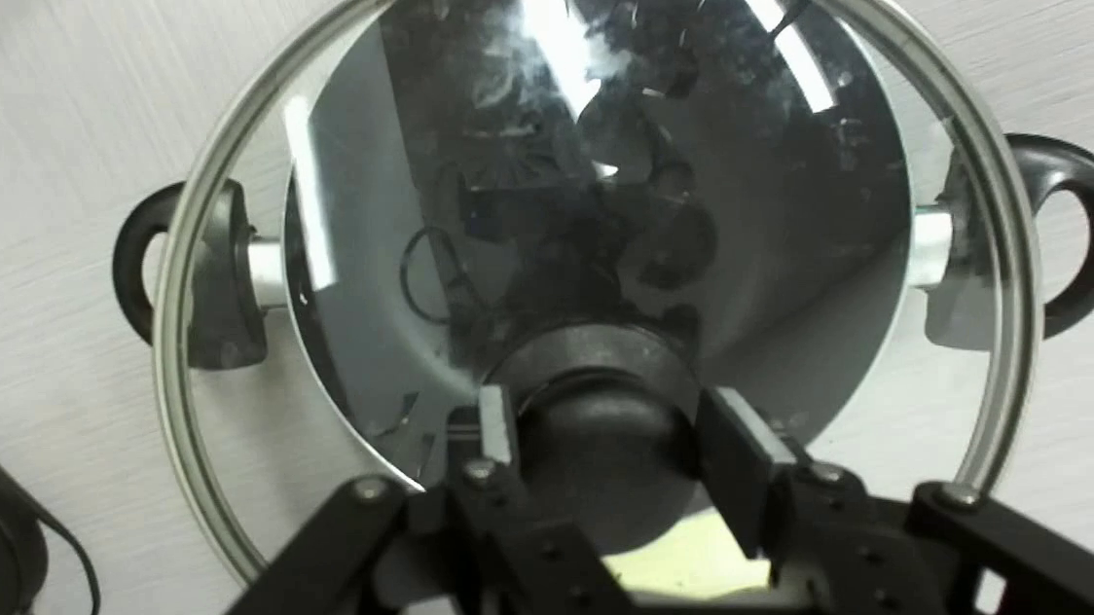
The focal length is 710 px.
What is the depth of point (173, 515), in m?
0.48
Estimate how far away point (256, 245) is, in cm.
31.3
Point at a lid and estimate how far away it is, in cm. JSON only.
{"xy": [529, 191], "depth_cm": 23.1}
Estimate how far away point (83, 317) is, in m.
0.44
